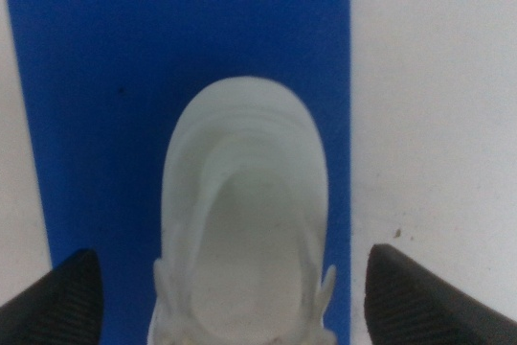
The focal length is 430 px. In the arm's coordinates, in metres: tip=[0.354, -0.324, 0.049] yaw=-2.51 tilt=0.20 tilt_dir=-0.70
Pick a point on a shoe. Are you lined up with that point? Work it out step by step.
Shoe: pixel (241, 220)
Going straight down, the gripper lands at: (236, 262)
Offset right in the picture ~ 0.002 m
Offset up in the picture ~ 0.013 m
Picture right, in the arm's axes = (cos(yaw), sin(yaw)) = (cos(-2.51), sin(-2.51)) = (-0.807, -0.590)
Picture up, in the arm's axes = (-sin(yaw), cos(yaw)) = (0.590, -0.807)
Move = offset right * picture right + offset up * picture up = 0.002 * (-0.807, -0.590) + 0.013 * (0.590, -0.807) = (0.006, -0.012) m
Goal = tip + move = (0.354, -0.324) + (0.006, -0.012) = (0.360, -0.336) m
Distance to move = sqrt(0.006**2 + (-0.012)**2) = 0.013 m
Lined up (within 0.02 m)? 0.013 < 0.02, so yes
